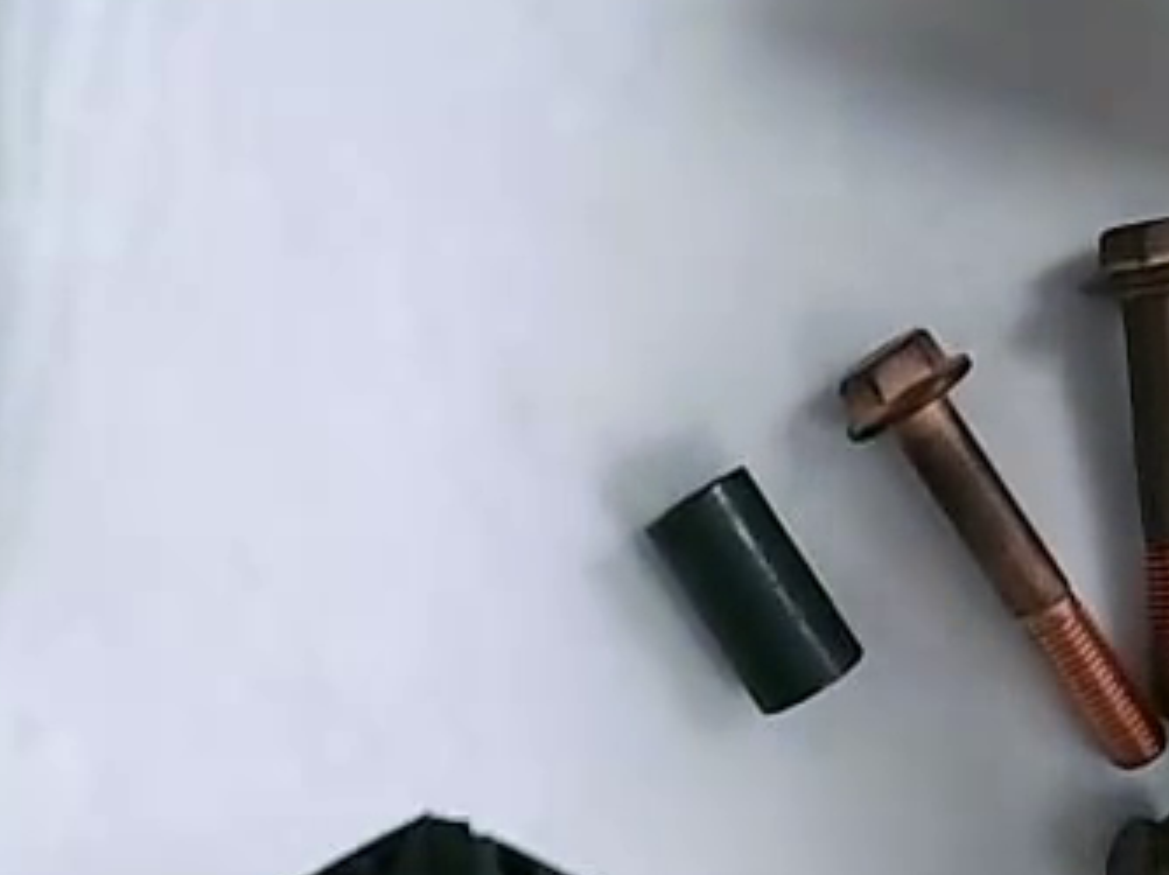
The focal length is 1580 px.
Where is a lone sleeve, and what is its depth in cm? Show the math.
Location: (754, 589)
Opposite edges: (689, 494), (821, 692)
Size in pixels = sqrt((821 - 689)^2 + (692 - 494)^2) = 238 px
Real size: about 3.4 cm
Distance from the camera = focal length * real size / size in pixels = 1580 * 3.4 / 238 = 22.6 cm
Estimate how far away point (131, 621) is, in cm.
24.2
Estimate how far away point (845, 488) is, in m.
0.242
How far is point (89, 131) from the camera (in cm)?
24.0
